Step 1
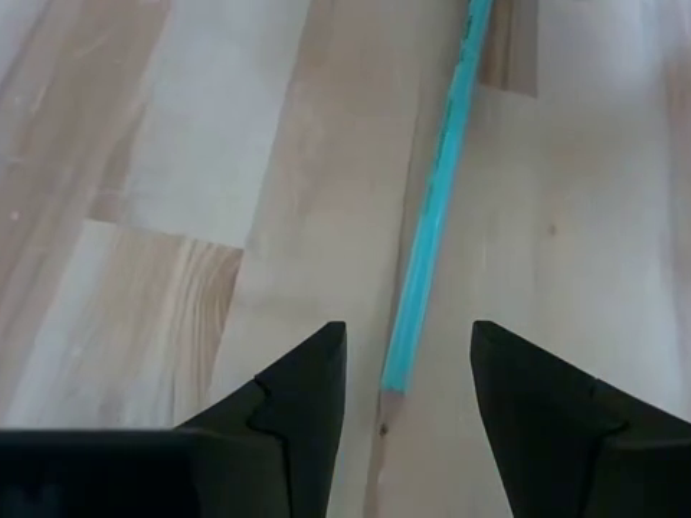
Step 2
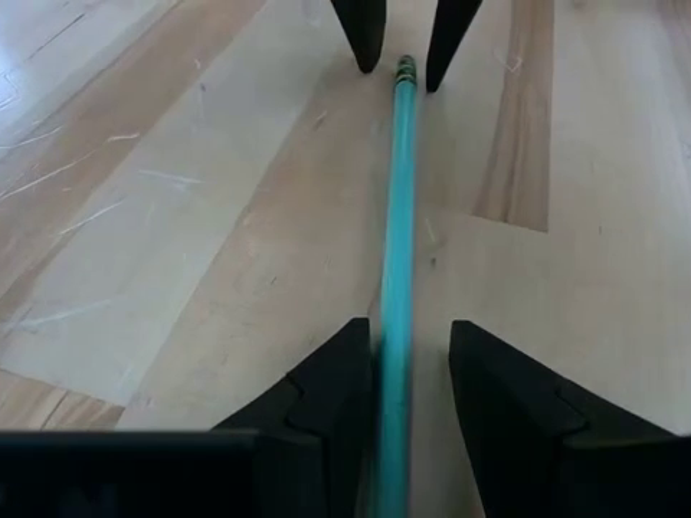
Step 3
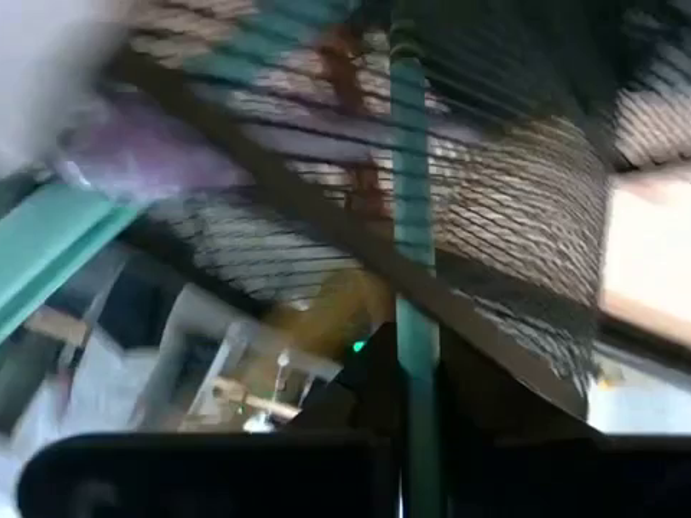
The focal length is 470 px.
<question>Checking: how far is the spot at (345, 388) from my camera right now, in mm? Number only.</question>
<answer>71</answer>
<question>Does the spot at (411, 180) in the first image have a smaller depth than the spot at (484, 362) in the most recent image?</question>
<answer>No.</answer>
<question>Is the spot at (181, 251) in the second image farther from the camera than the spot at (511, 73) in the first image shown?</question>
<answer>No.</answer>
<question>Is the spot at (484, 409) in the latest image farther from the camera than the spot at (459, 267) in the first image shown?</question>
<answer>No.</answer>
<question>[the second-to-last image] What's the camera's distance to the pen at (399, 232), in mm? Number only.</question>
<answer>126</answer>
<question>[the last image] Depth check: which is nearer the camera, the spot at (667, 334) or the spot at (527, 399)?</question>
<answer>spot at (527, 399)</answer>
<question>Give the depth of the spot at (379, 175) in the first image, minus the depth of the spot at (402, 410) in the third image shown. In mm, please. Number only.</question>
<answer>84</answer>
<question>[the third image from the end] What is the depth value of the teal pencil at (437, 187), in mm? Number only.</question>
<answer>152</answer>
